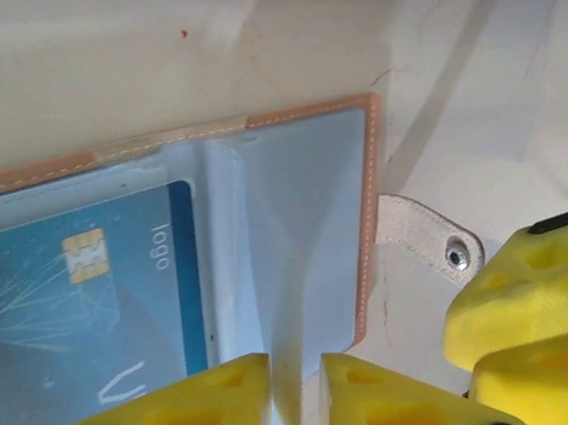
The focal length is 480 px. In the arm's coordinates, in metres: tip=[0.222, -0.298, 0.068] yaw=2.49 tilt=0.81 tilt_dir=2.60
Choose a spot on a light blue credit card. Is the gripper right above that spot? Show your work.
Light blue credit card: pixel (55, 297)
Spot straight below the gripper: (174, 297)
Error right in the picture ~ -0.027 m
Error up in the picture ~ 0.012 m
Picture right, in the arm's axes = (cos(yaw), sin(yaw)) = (cos(2.49), sin(2.49)) = (-0.795, 0.606)
Picture up, in the arm's axes = (-sin(yaw), cos(yaw)) = (-0.606, -0.795)
Move = error right * picture right + error up * picture up = -0.027 * (-0.795, 0.606) + 0.012 * (-0.606, -0.795) = (0.014, -0.026) m
New position = tip + move = (0.222, -0.298) + (0.014, -0.026) = (0.236, -0.324) m
Length of the move = sqrt(0.014**2 + (-0.026)**2) = 0.030 m
Lined up (within 0.02 m)? 0.030 >= 0.02, so no
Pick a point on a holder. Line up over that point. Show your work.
Holder: pixel (142, 145)
Spot straight below the gripper: (174, 297)
Error right in the picture ~ 0.001 m
Error up in the picture ~ 0.038 m
Picture right, in the arm's axes = (cos(yaw), sin(yaw)) = (cos(2.49), sin(2.49)) = (-0.795, 0.606)
Picture up, in the arm's axes = (-sin(yaw), cos(yaw)) = (-0.606, -0.795)
Move = error right * picture right + error up * picture up = 0.001 * (-0.795, 0.606) + 0.038 * (-0.606, -0.795) = (-0.024, -0.030) m
New position = tip + move = (0.222, -0.298) + (-0.024, -0.030) = (0.198, -0.328) m
Length of the move = sqrt((-0.024)**2 + (-0.030)**2) = 0.038 m
Lined up before the move (within 0.02 m)? 0.038 >= 0.02, so no
